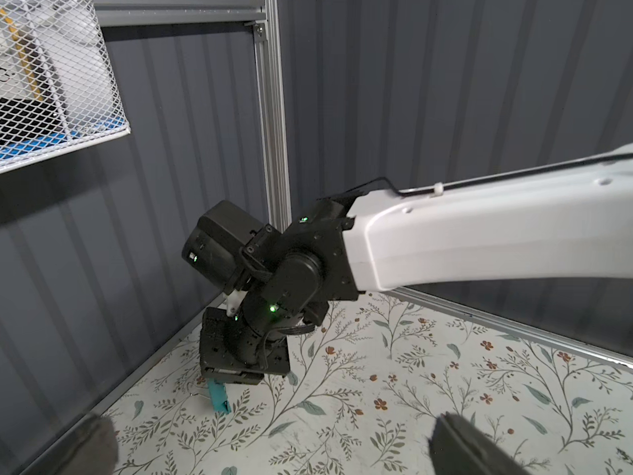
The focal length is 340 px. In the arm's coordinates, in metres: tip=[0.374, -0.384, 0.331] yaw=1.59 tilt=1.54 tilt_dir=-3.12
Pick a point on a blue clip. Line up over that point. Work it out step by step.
Blue clip: at (224, 407)
Going straight down, the gripper lands: below the picture
Gap right in the picture ≈ -0.103 m
Gap up in the picture ≈ 0.235 m
Picture right, in the arm's axes = (cos(yaw), sin(yaw)) = (cos(1.59), sin(1.59)) = (-0.019, 1.000)
Picture up, in the arm's axes = (-sin(yaw), cos(yaw)) = (-1.000, -0.019)
Move = gap right × picture right + gap up × picture up = -0.103 × (-0.019, 1.000) + 0.235 × (-1.000, -0.019) = (-0.233, -0.107) m
Goal = tip + move = (0.374, -0.384) + (-0.233, -0.107) = (0.141, -0.491) m
Distance to move = √((-0.233)² + (-0.107)²) = 0.256 m
Lined up before moving (within 0.02 m)? 0.256 ≥ 0.02, so no
